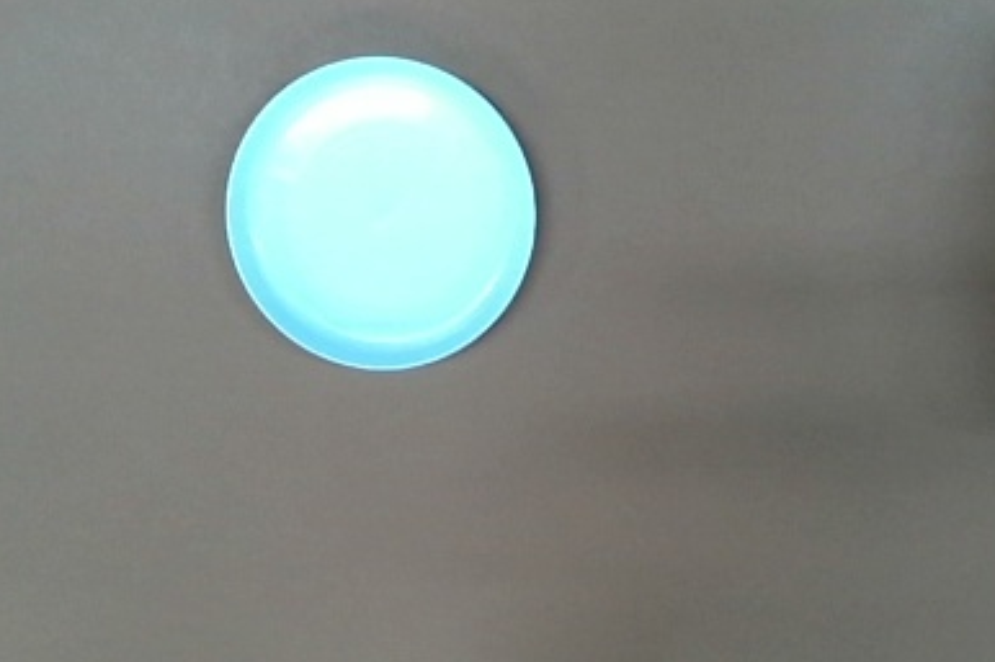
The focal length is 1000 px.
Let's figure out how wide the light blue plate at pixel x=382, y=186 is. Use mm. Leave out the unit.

184

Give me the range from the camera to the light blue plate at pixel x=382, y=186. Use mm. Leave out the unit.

601

